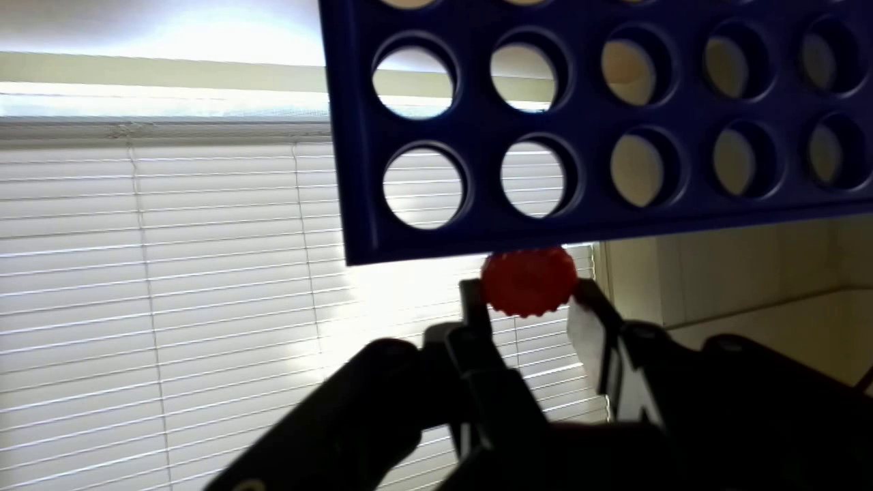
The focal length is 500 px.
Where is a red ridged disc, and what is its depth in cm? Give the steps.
Location: (527, 281)
Edge pixels: (482, 288), (577, 278)
Size in the image = sqrt((577 - 482)^2 + (288 - 278)^2) = 96 px
Physical size: about 3.1 cm
Depth = focal length * physical size / size in the image = 500 * 3.1 / 96 = 16.1 cm
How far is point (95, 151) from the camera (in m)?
0.608
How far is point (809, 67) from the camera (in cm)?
17.2
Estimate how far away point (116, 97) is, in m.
0.638
